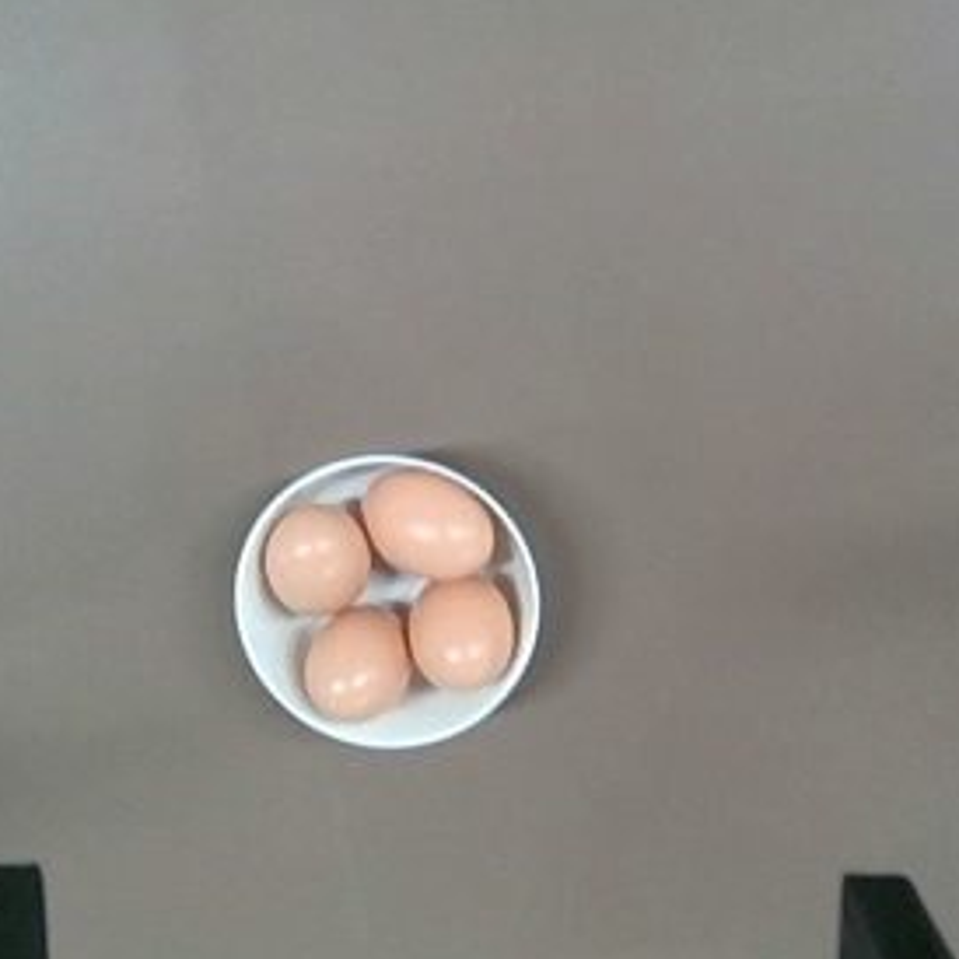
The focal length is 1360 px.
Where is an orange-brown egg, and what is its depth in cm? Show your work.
Location: (460, 617)
Opposite edges: (462, 582), (462, 687)
Span in the image = 687 − 582 = 105 px
Actual span ≈ 3.9 cm
Distance from the camera = focal length × actual span / span in the image = 1360 × 3.9 / 105 = 50.5 cm
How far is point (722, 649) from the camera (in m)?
0.577
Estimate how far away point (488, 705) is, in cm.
52.6
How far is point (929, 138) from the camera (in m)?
0.541
